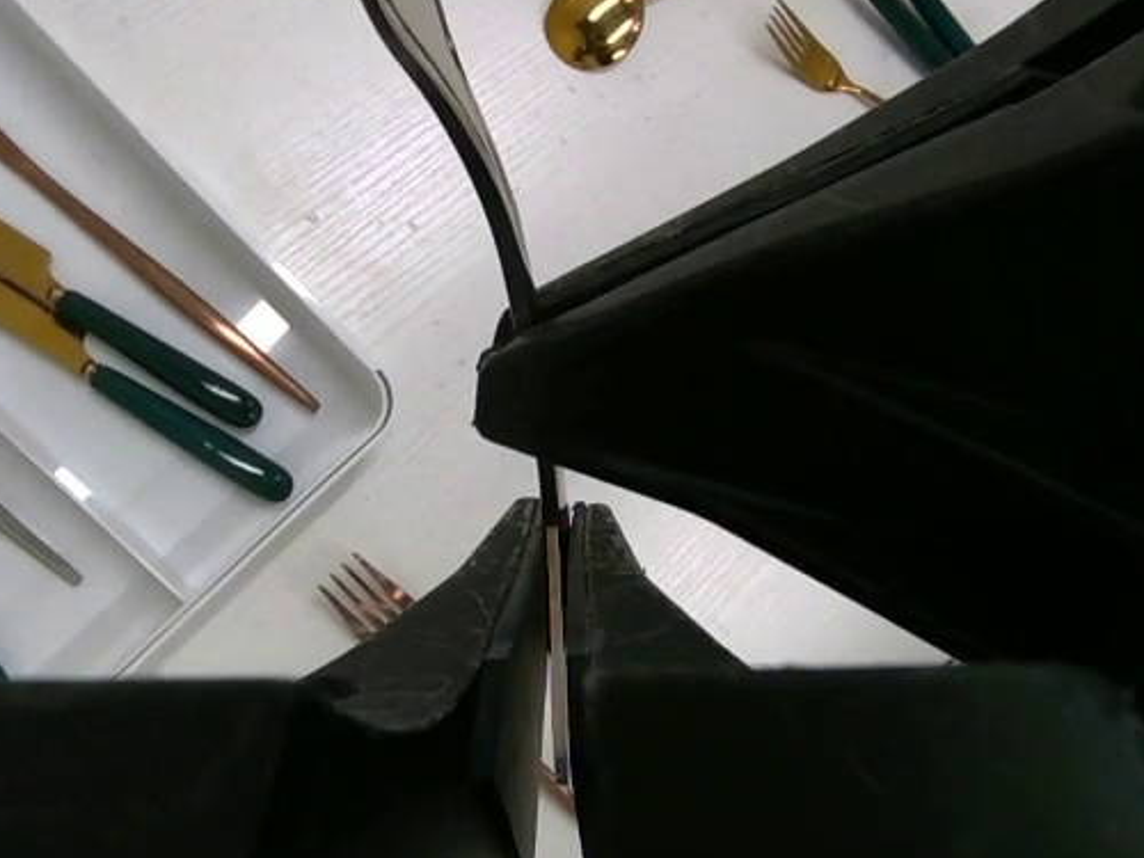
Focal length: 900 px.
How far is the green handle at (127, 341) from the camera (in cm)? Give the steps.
True span: about 8.2 cm
Edge pixels: (57, 299), (257, 419)
Apparent span = sqrt((257 - 57)^2 + (419 - 299)^2) = 233 px
Depth = focal length * true span / apparent span = 900 * 8.2 / 233 = 31.7 cm
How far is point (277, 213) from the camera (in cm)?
36.3
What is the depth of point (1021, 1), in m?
0.513
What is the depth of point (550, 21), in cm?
40.9
